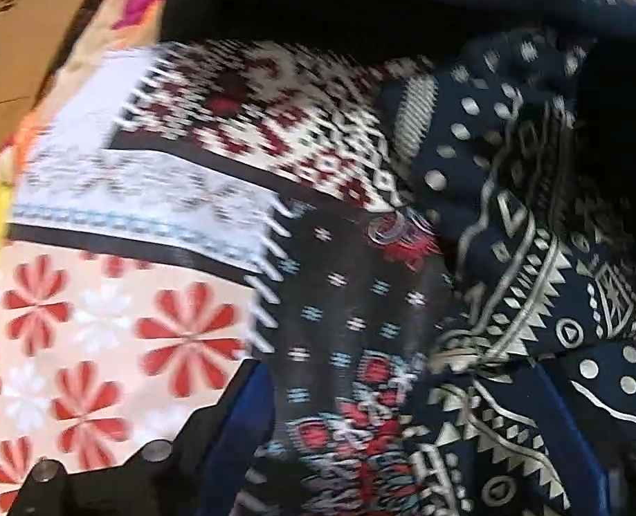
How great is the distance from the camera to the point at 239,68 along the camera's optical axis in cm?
21.1

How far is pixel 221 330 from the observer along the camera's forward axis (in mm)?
152

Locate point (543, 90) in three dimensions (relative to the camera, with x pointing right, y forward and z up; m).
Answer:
(0.129, 0.212, 0.101)

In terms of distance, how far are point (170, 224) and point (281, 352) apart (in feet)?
0.212

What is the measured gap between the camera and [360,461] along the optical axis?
0.474ft

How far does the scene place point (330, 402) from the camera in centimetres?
15.3

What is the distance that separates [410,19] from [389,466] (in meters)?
0.229

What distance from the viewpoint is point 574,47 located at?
0.240 m

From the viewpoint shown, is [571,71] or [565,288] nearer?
[565,288]

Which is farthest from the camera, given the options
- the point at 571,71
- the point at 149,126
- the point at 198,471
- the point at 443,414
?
the point at 571,71

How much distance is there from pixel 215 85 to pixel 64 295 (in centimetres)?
12.2

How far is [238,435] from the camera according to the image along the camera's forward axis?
0.090 m

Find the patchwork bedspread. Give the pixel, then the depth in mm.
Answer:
(135, 335), 144 mm

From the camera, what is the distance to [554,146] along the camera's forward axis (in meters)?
0.192

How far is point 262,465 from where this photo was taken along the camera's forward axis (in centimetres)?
13.8

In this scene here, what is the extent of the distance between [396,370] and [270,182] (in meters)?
0.095

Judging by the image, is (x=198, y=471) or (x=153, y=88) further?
(x=153, y=88)

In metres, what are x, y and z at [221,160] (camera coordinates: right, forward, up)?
(-0.043, 0.179, 0.041)
